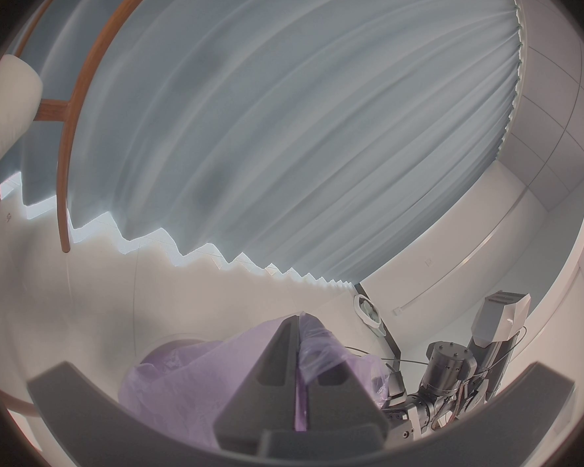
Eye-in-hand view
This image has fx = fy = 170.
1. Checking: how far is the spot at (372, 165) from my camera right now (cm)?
61.0 cm
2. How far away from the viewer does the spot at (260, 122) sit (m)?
0.362 m
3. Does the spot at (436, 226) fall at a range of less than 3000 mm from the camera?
yes
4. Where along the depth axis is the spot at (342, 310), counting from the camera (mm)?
1281 mm
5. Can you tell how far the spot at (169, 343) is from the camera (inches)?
8.2 in
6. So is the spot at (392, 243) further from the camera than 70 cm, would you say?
yes
